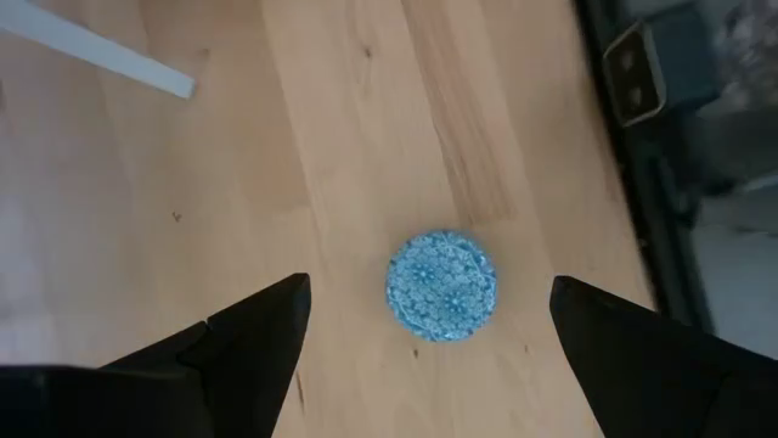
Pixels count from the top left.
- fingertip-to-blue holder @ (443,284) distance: 4 inches
